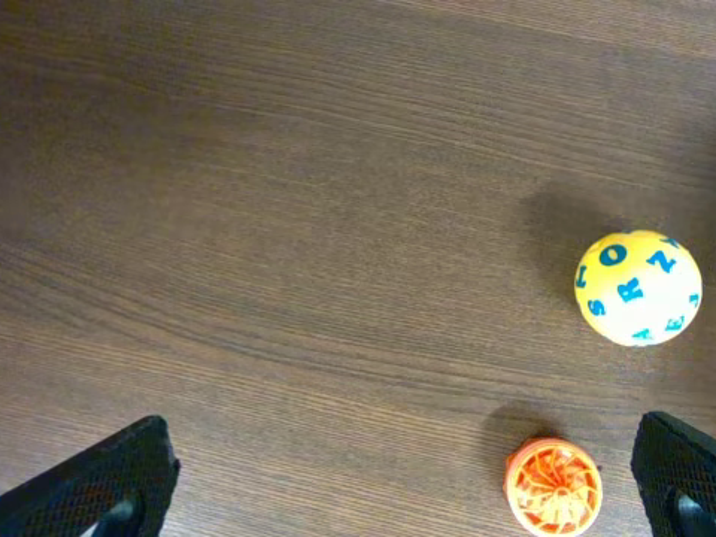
**Question:** Project the fingertip-to-orange ridged disc near (551,482) vector onto the approach axis: how long is it in centimeters? Reply in plain English.
**Answer:** The forward distance from the fingertips along the tool axis to the orange ridged disc near (551,482) is 11.5 centimeters.

**Question:** To aim at the orange ridged disc near (551,482), where should the TCP go, across and up or down in centimeters? Reply in plain English.
**Answer:** To center the orange ridged disc near (551,482) on the tool axis, the gripper moves 7.8 centimeters right and 14.9 centimeters down.

**Question:** How far left/right must the TCP travel to sit in line with the ball near (637,284) in centimeters? Reply in plain English.
**Answer:** I need to move sideways to line up with the ball near (637,284), and the move is 11.8 centimeters right.

**Question:** Camera distance of the ball near (637,284) in centimeters? Reply in plain English.
**Answer:** The camera depth at the ball near (637,284) is 24.9 centimeters.

